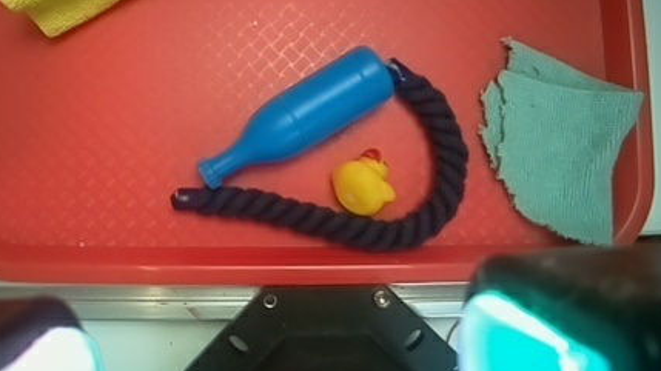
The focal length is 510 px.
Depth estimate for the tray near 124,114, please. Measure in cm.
28.9 cm
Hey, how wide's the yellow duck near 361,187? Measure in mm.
32 mm
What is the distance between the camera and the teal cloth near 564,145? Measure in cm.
28.6 cm
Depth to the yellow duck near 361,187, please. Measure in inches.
10.5 in
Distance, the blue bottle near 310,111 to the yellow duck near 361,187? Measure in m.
0.048 m
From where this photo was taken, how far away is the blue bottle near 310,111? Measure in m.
0.264 m
